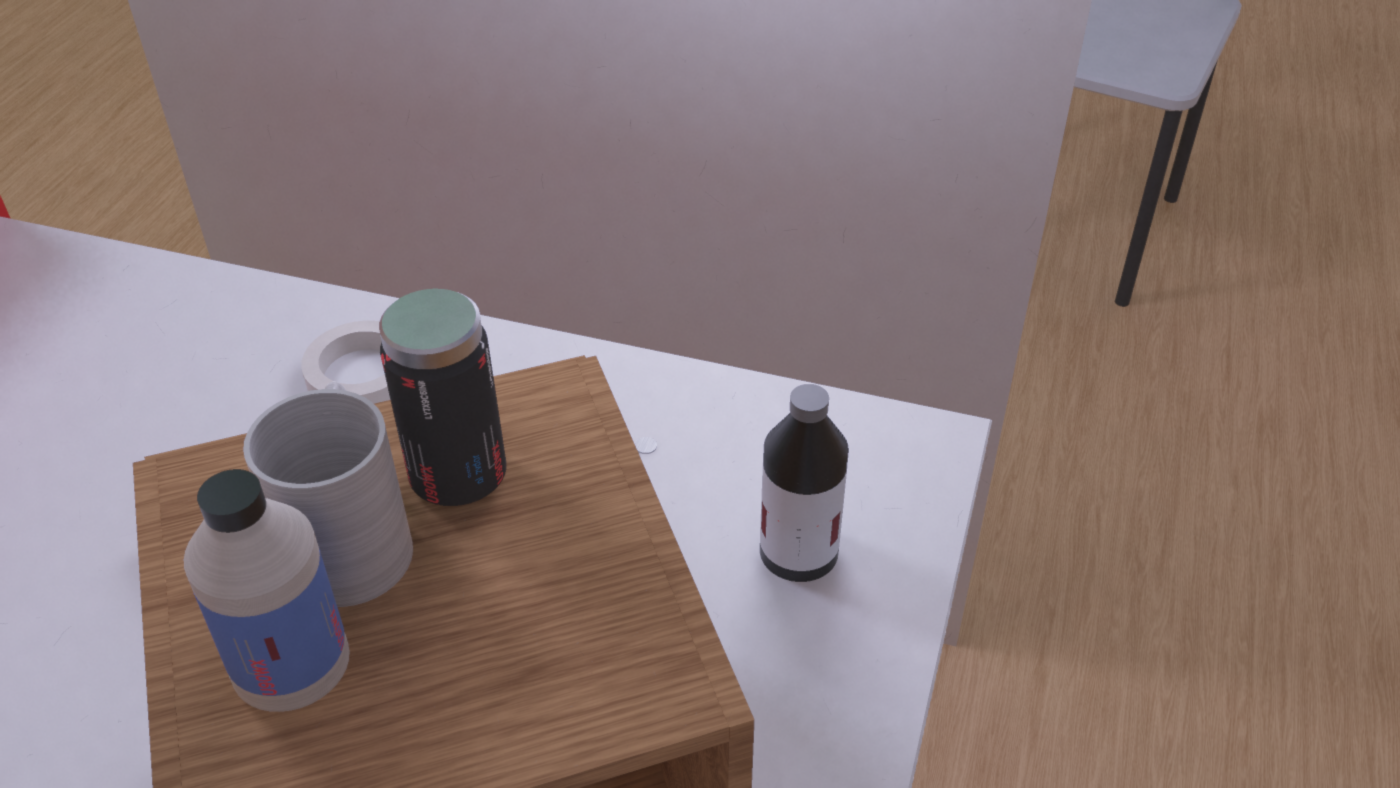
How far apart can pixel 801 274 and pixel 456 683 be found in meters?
0.989

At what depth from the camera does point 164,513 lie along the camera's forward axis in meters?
0.836

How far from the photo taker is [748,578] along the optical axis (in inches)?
45.11

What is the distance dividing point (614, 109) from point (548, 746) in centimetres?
99.7

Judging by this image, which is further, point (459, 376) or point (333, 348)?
point (333, 348)

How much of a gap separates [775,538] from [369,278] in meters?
0.969

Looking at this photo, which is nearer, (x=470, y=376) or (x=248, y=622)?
(x=248, y=622)

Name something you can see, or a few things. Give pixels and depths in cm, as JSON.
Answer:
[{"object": "coin", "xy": [646, 445], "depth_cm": 125.6}]

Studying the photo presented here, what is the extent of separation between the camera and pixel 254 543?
664 mm

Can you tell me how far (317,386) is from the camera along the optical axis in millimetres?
1284

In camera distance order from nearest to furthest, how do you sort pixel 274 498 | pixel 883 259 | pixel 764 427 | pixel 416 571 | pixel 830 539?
1. pixel 274 498
2. pixel 416 571
3. pixel 830 539
4. pixel 764 427
5. pixel 883 259

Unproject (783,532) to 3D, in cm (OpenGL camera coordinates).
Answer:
(6.8, -11.2, -110.5)

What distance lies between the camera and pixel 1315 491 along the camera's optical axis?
2.262m

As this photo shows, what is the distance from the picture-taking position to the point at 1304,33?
3.359 m

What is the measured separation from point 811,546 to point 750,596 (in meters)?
0.069

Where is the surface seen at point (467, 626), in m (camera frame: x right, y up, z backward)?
(-0.132, -0.132, -0.773)

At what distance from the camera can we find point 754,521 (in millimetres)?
1191

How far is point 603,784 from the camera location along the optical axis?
991mm
